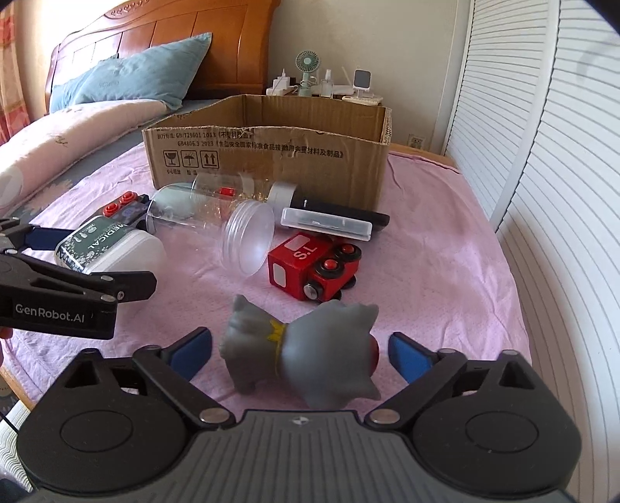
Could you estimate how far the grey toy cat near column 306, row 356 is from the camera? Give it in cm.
11.8 centimetres
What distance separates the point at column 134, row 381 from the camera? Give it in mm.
76 millimetres
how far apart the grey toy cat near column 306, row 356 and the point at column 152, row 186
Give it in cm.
29.3 centimetres
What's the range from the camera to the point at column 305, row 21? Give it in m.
0.935 metres
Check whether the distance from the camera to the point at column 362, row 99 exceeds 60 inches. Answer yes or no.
no
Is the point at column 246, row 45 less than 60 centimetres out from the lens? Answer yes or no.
no
